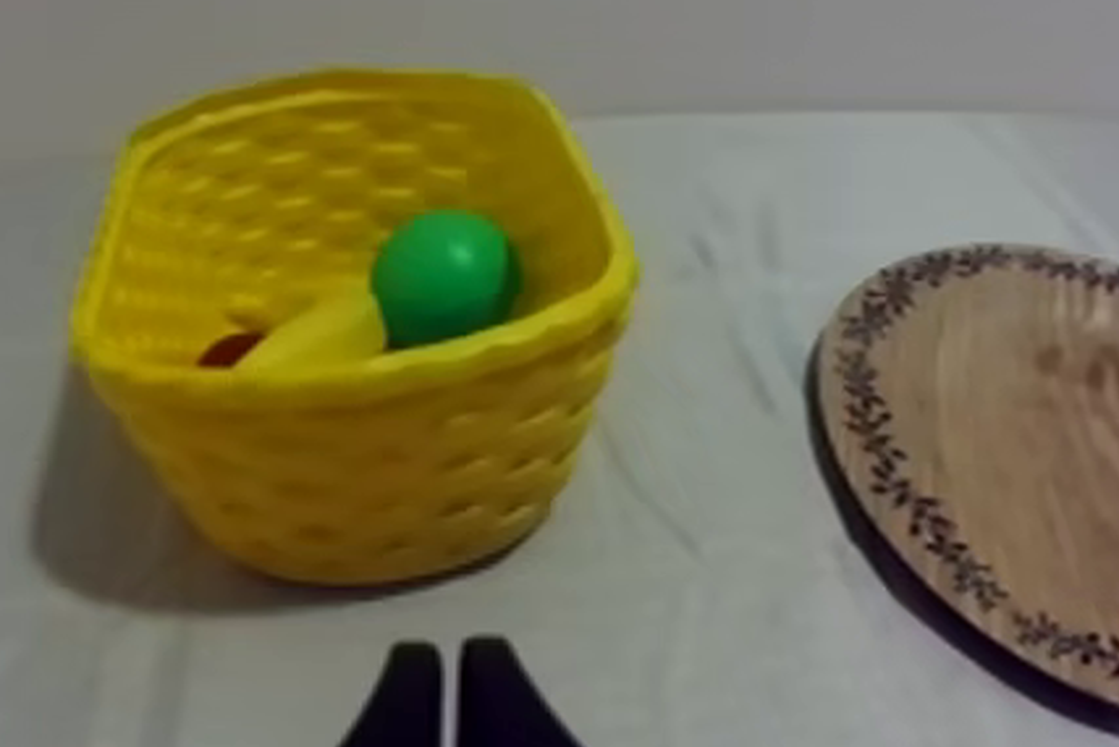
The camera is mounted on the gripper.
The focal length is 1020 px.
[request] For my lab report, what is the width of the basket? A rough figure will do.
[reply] About 17 centimeters.
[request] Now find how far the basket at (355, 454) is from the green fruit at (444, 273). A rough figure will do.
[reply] approx 13 centimeters
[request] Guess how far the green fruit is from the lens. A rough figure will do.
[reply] Roughly 41 centimeters from the viewpoint.
